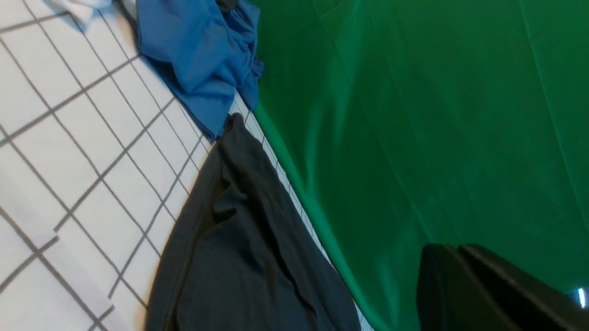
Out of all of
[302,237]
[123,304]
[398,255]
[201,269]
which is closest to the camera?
[123,304]

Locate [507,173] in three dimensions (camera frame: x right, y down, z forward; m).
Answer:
(0.359, 0.004, 0.708)

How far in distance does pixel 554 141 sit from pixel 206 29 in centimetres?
57.8

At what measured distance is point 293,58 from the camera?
0.626 meters

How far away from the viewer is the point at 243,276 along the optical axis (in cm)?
39.5

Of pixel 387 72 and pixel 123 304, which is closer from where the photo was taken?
pixel 123 304

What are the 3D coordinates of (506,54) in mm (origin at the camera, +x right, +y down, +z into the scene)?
(313, -172, 620)

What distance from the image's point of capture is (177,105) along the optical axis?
41.9 centimetres

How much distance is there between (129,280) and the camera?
263 millimetres

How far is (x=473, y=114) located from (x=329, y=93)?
0.761ft

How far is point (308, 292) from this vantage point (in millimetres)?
507

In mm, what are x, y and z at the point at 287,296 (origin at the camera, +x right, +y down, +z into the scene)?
(-9, 141, 464)

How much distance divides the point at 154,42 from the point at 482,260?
342mm

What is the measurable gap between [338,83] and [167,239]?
0.408 metres

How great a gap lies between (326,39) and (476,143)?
0.301m

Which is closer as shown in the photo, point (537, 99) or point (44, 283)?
point (44, 283)

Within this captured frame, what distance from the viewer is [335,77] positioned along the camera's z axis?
638mm

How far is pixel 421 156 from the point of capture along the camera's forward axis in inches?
27.44

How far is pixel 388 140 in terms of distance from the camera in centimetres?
68.4

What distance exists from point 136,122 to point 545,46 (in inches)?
23.05

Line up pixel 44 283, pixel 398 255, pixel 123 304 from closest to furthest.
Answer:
pixel 44 283 < pixel 123 304 < pixel 398 255

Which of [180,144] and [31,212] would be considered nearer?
[31,212]

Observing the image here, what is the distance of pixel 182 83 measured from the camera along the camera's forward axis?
40.4cm
